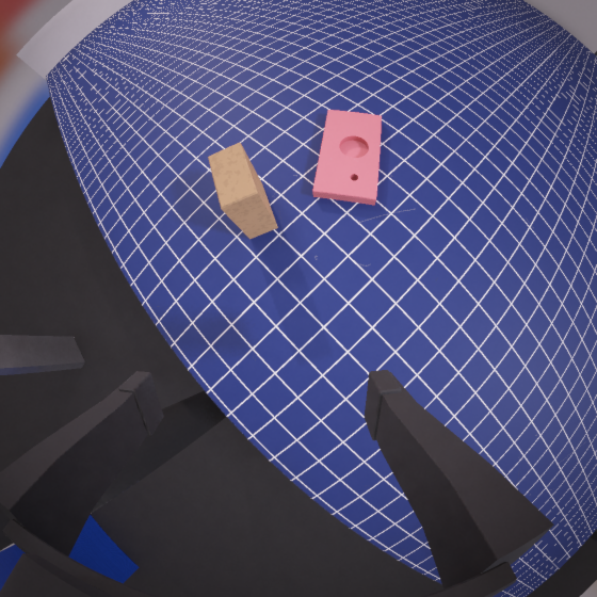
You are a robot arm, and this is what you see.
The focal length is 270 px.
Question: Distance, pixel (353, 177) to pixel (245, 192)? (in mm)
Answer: 89

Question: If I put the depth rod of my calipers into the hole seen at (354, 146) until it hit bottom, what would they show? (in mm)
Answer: 6

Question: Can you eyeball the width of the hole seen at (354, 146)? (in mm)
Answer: 23

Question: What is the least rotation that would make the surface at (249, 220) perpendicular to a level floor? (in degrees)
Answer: 0

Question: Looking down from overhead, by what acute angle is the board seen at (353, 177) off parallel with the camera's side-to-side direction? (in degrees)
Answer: 80

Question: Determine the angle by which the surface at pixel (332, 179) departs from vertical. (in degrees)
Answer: 90

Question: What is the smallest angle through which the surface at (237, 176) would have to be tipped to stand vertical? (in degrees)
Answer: 90

